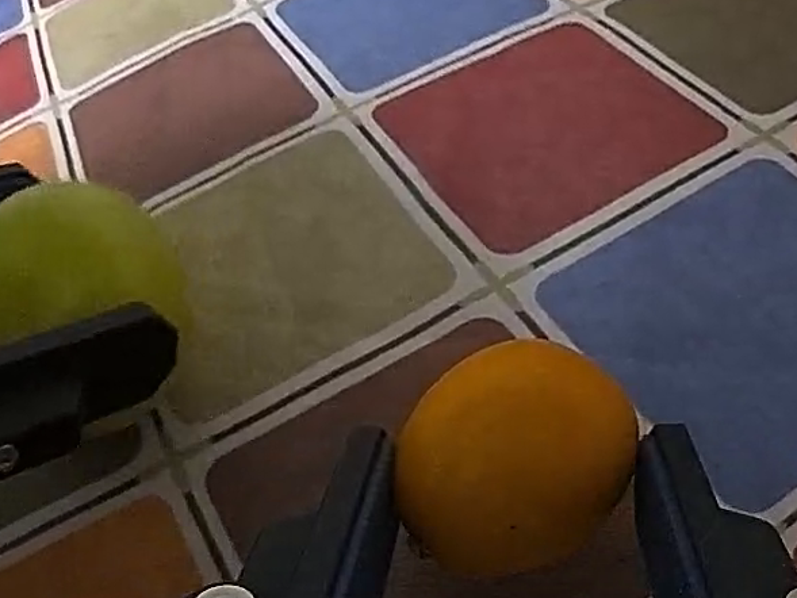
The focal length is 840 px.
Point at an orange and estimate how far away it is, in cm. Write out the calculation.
Pixel: (516, 455)
Edge pixels: (437, 558), (587, 359)
Size in pixels = √((587 - 437)² + (558 - 359)²) = 249 px
True size ≈ 3.4 cm
Depth = focal length × true size / size in pixels = 840 × 3.4 / 249 = 11.5 cm
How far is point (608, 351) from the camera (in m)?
0.163
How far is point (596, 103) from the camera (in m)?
0.215
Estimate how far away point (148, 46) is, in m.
0.264
